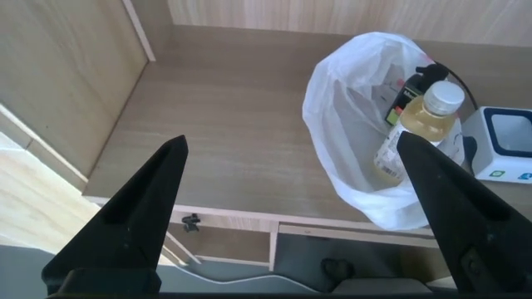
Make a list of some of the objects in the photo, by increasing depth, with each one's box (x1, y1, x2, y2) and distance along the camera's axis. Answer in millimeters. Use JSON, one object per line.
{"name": "clear plastic bottle", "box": [374, 81, 465, 185], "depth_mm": 340}
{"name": "white electronic device", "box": [462, 106, 532, 184], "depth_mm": 434}
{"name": "white plastic bag", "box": [303, 32, 464, 230], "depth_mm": 548}

